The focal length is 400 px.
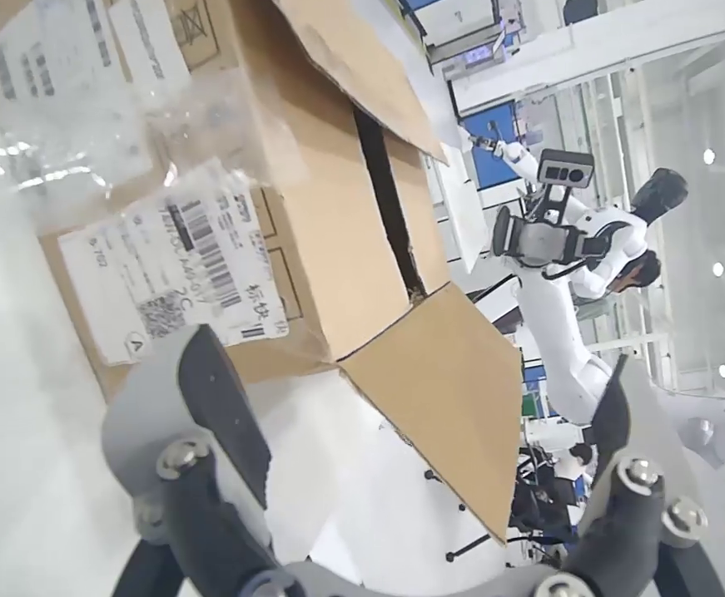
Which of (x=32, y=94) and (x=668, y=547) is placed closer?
(x=668, y=547)

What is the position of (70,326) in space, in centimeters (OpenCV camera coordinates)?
(-17.2, 1.7, 25.0)

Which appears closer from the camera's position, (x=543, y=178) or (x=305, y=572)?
(x=305, y=572)

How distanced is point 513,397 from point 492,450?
0.102m

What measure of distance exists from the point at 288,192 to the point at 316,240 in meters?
0.027

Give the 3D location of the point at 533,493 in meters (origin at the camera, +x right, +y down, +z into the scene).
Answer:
(1.103, 1.266, 2.353)

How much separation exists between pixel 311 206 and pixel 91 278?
0.142 metres

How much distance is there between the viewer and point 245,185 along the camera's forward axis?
0.657ft

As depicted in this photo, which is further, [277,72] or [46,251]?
[46,251]

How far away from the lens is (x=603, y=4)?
449.6 cm

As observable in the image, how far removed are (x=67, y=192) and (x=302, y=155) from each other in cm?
14.3

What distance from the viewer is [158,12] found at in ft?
0.638

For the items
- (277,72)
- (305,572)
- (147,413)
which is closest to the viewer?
(305,572)

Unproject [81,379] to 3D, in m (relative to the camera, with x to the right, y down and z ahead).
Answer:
(-0.165, 0.048, 0.246)

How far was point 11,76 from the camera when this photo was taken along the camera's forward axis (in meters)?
0.239

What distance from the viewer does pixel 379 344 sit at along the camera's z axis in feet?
0.778

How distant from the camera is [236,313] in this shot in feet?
0.728

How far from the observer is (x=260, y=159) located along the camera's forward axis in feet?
0.632

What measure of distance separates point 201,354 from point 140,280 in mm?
162

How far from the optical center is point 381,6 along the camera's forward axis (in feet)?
12.527

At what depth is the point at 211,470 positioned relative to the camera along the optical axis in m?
0.081

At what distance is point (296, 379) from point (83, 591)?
244 millimetres

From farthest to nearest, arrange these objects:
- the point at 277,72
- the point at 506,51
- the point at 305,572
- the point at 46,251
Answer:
the point at 506,51
the point at 46,251
the point at 277,72
the point at 305,572
